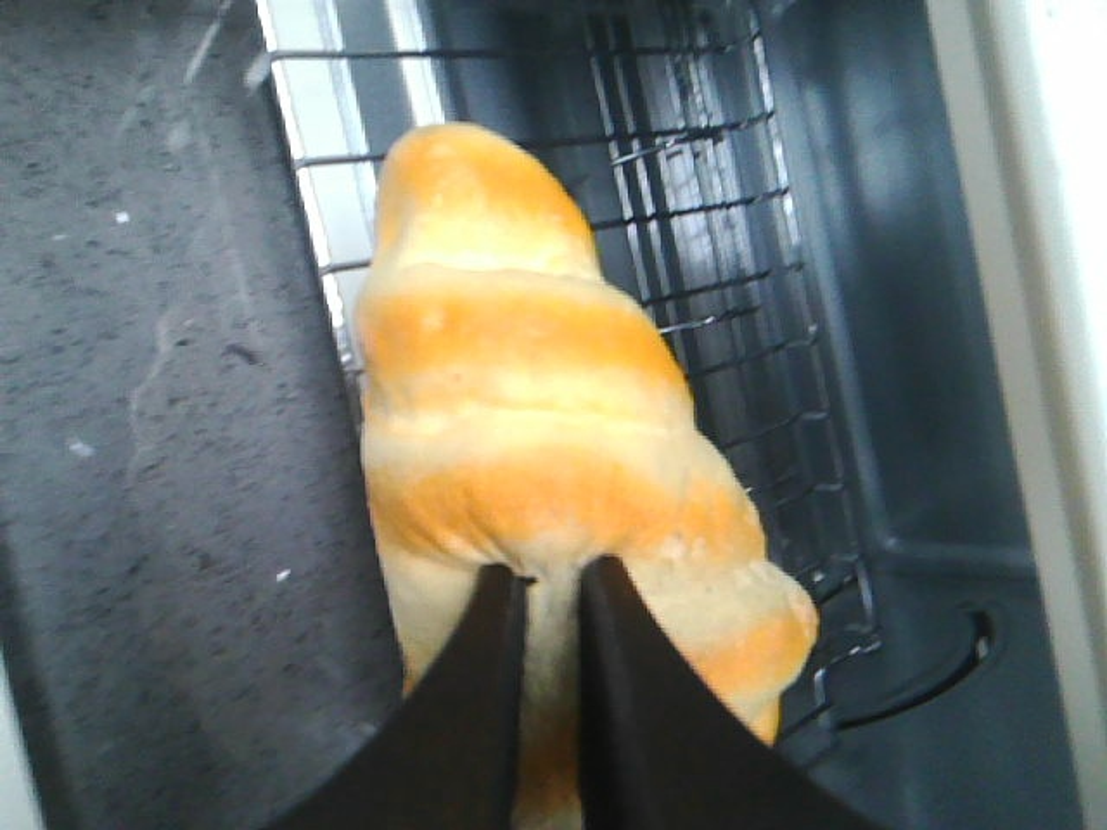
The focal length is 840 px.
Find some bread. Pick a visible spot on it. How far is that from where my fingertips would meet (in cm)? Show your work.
Where the fingertips would meet: pixel (565, 627), depth ≈ 11.7 cm
Bread: pixel (528, 433), depth ≈ 11.5 cm
Forward = object depth - fingertip depth = 11.5 - 11.7 = -0.2 cm
Right of the fingertips ≈ -0.5 cm
Down from the fingertips ≈ -2.7 cm
Total distance = √(forward² + right² + down²) = √((-0.2)² + (-0.5)² + (-2.7)²) = 2.8 cm
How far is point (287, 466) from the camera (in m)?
0.25
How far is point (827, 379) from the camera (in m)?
0.40
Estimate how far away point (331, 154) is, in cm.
23.0
